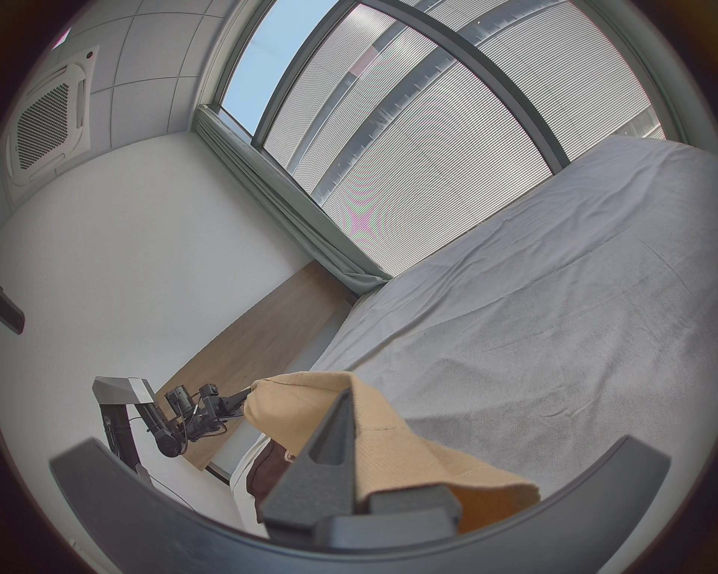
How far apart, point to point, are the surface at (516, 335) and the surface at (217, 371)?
115.9 cm

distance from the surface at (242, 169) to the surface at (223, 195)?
26.6 cm

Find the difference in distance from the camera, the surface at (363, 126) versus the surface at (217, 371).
21.0 cm

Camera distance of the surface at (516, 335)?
30.5 cm

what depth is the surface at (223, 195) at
129.4 cm

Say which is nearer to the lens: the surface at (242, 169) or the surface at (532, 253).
the surface at (532, 253)

